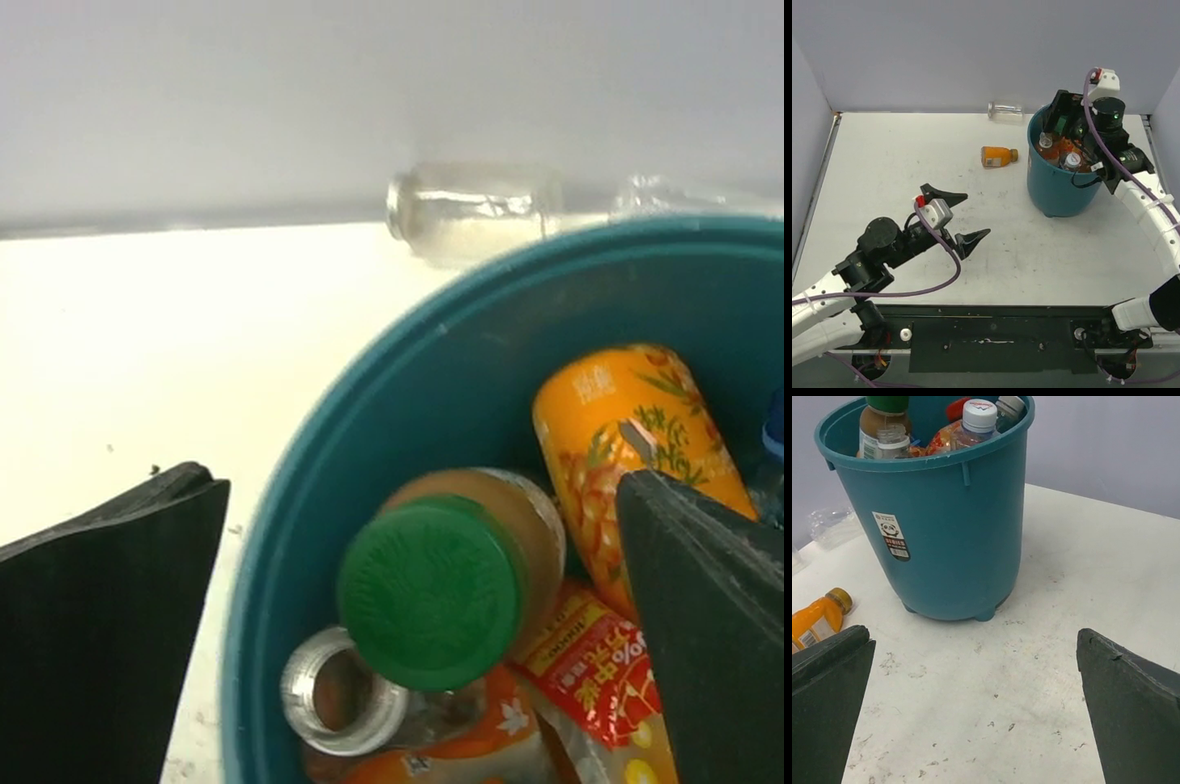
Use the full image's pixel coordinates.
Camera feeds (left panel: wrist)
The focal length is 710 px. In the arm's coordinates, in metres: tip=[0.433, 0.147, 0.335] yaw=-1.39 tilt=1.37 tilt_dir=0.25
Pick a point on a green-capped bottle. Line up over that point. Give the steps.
Green-capped bottle: pixel (438, 588)
Going straight down, the gripper lands at: (427, 488)
Error right in the picture ≈ 0.001 m
Error up in the picture ≈ -0.022 m
Picture right, in the arm's axes = (cos(yaw), sin(yaw)) = (cos(-1.39), sin(-1.39)) = (0.180, -0.984)
Picture up, in the arm's axes = (-sin(yaw), cos(yaw)) = (0.984, 0.180)
Move = error right × picture right + error up × picture up = 0.001 × (0.180, -0.984) + (-0.022) × (0.984, 0.180) = (-0.021, -0.005) m
Target = tip + move = (0.433, 0.147) + (-0.021, -0.005) = (0.412, 0.142) m
Distance to move = √((-0.021)² + (-0.005)²) = 0.022 m
Lined up before moving (within 0.02 m)? 0.022 ≥ 0.02, so no
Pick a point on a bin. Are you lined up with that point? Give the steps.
Bin: pixel (726, 309)
Going straight down, the gripper lands at: (427, 488)
Error right in the picture ≈ 0.080 m
Error up in the picture ≈ 0.080 m
Picture right, in the arm's axes = (cos(yaw), sin(yaw)) = (cos(-1.39), sin(-1.39)) = (0.180, -0.984)
Picture up, in the arm's axes = (-sin(yaw), cos(yaw)) = (0.984, 0.180)
Move = error right × picture right + error up × picture up = 0.080 × (0.180, -0.984) + 0.080 × (0.984, 0.180) = (0.093, -0.064) m
Target = tip + move = (0.433, 0.147) + (0.093, -0.064) = (0.526, 0.083) m
Distance to move = √(0.093² + (-0.064)²) = 0.113 m
Lined up (within 0.02 m)? 0.113 ≥ 0.02, so no
